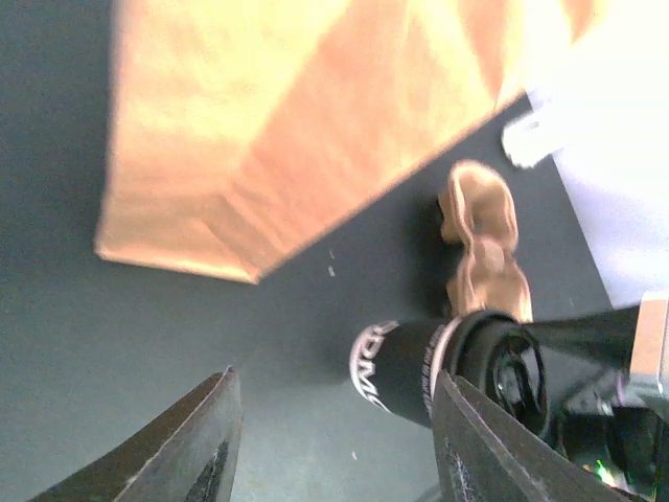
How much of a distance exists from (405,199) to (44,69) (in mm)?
351

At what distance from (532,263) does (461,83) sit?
1.644ft

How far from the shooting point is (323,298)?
1.246 ft

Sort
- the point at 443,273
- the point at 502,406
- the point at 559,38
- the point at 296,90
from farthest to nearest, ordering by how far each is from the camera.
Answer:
the point at 443,273 → the point at 502,406 → the point at 296,90 → the point at 559,38

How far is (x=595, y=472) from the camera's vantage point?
0.45 meters

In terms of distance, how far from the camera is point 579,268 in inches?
25.02

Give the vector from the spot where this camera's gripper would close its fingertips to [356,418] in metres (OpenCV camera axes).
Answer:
(0.018, 0.113, 0.267)

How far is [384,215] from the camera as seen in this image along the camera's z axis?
0.45 meters

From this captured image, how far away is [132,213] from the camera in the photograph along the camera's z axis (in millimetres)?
237

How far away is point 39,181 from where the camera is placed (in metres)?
0.28

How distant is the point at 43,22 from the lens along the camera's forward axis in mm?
315

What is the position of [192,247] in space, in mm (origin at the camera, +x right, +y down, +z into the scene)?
(-105, -5, 302)

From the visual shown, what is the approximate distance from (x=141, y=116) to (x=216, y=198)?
0.09 metres

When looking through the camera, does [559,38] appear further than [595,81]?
No

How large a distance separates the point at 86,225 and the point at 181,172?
5.37 inches

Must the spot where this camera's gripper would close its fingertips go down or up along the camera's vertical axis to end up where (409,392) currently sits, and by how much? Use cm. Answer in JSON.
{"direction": "down", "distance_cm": 5.3}

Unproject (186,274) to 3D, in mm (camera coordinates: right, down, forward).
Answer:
(-116, 16, 320)

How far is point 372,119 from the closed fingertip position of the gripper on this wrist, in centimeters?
10.6

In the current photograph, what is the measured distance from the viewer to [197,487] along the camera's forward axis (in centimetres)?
7.7

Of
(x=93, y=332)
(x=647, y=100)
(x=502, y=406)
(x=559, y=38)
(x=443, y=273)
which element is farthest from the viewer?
(x=647, y=100)

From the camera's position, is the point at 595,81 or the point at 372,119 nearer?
the point at 372,119

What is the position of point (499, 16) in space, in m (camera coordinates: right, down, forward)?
(0.045, -0.066, 0.113)

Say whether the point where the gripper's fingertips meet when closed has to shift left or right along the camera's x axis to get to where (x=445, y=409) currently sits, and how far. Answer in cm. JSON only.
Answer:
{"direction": "right", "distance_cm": 2.3}

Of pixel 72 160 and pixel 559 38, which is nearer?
pixel 559 38

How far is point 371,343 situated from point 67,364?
20.5 cm

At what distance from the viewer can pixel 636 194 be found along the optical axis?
2.136 ft

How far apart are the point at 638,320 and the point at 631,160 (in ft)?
1.94
